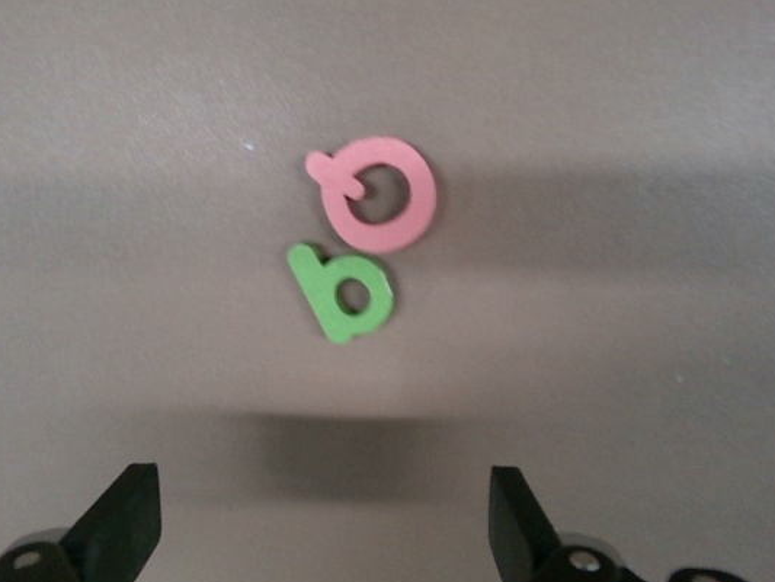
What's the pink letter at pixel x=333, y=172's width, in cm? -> About 3.2 centimetres
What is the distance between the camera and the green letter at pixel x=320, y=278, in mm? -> About 169 millimetres
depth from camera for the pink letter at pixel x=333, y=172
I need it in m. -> About 0.162 metres
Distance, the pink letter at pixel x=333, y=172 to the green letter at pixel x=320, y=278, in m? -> About 0.031 metres
